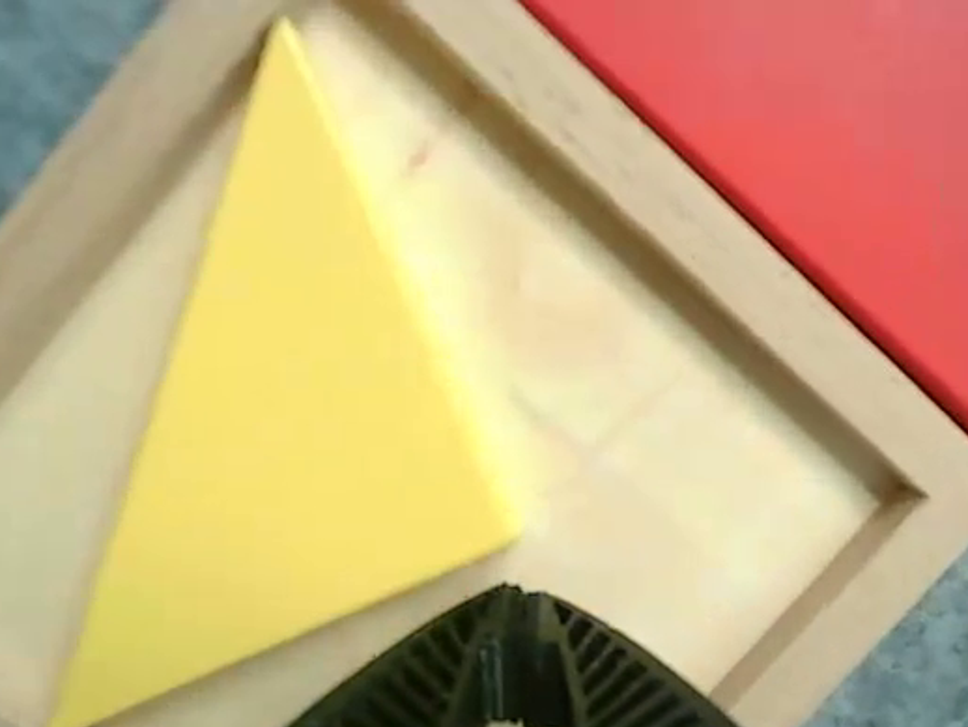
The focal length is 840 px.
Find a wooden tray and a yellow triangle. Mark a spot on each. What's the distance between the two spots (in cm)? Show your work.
Wooden tray: at (748, 484), depth: about 11.9 cm
Yellow triangle: at (313, 475), depth: about 11.1 cm
Difference across the image: about 5.9 cm
Depth difference = 11.9 - 11.1 = 0.8 cm
Straight-line distance = sqrt(difference across the image^2 + depth difference^2) = sqrt(5.9^2 + 0.8^2) = 6.0 cm
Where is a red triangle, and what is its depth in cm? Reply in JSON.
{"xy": [851, 126], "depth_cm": 10.8}
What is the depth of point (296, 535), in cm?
11.2
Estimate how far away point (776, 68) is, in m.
0.106
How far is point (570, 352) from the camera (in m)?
0.115
